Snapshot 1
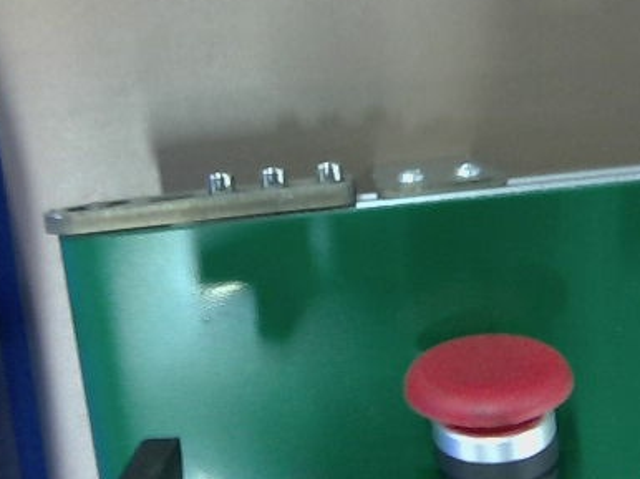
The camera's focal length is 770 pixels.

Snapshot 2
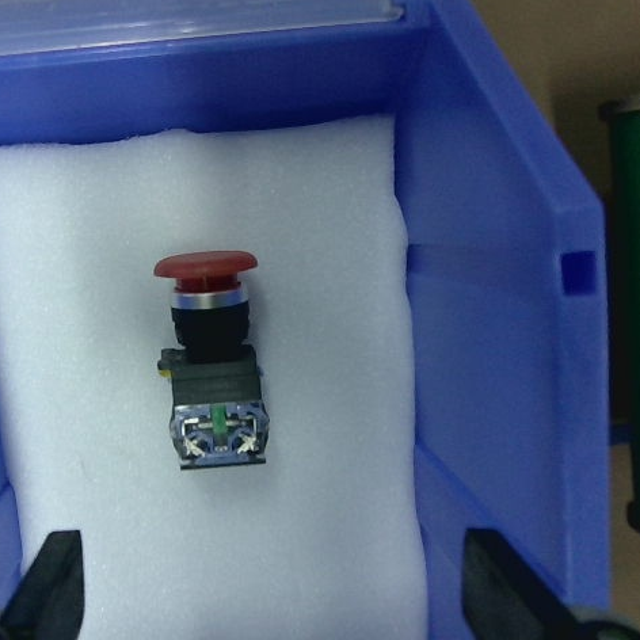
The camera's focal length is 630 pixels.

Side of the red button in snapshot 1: right.
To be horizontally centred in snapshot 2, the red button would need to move right.
